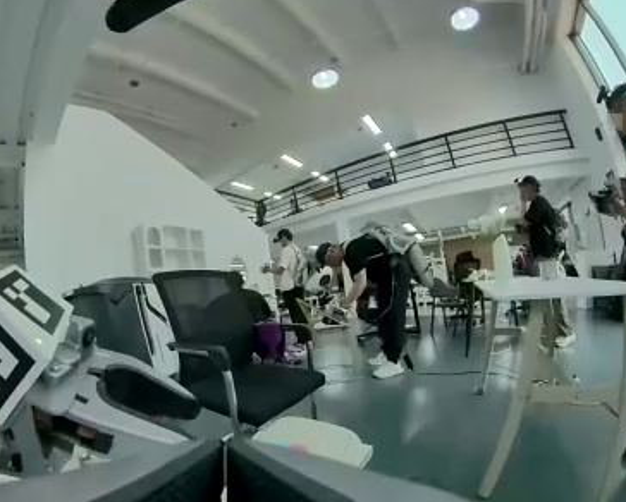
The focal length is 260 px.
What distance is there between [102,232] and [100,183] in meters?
0.63

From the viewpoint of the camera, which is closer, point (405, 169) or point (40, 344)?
point (40, 344)

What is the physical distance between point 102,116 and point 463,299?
5170 millimetres

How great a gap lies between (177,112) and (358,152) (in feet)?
17.43

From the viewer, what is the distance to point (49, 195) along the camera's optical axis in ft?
4.57

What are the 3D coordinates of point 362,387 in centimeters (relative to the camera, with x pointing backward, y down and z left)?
(-184.4, 100.5, -42.0)

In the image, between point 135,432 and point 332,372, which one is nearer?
point 135,432

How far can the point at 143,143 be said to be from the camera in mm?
3143

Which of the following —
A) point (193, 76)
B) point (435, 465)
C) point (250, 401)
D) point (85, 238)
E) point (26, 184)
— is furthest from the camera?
point (193, 76)

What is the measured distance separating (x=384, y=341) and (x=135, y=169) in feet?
11.56

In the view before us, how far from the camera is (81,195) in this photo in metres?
2.15

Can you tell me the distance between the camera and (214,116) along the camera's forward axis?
6.48 m

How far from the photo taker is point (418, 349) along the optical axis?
8.950 ft

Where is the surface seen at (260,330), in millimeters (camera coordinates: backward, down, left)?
(-1240, 396, 252)

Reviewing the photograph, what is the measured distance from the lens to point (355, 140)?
309.98 inches

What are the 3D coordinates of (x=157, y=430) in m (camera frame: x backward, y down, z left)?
(-0.126, 0.121, 0.101)

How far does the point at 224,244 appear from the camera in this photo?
13.197 ft

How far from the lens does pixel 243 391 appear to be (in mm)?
838

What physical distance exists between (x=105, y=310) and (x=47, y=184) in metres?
1.21

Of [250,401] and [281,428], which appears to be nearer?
[281,428]

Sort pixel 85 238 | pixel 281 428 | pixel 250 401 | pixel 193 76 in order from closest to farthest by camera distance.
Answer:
pixel 281 428
pixel 250 401
pixel 85 238
pixel 193 76

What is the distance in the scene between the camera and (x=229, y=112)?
651.9 cm

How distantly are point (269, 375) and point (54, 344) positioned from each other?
1045 mm
